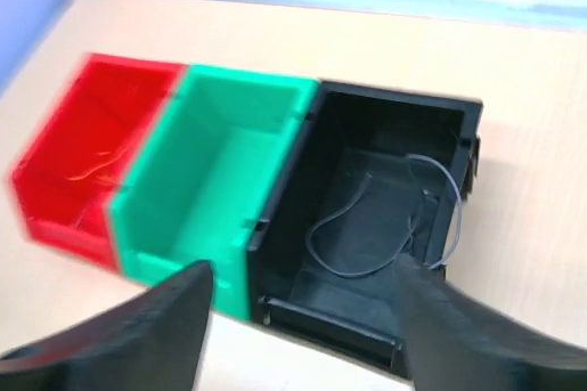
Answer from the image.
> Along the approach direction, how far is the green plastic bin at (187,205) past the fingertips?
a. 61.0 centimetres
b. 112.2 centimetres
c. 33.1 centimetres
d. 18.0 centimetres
d.
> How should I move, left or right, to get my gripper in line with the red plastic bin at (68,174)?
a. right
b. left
b.
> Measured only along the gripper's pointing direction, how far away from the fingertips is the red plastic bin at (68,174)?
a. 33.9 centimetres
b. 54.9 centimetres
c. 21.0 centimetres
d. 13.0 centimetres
c.
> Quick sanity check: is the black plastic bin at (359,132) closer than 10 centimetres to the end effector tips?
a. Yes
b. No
b.
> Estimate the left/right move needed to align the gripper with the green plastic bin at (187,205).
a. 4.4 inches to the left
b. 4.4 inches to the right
a.
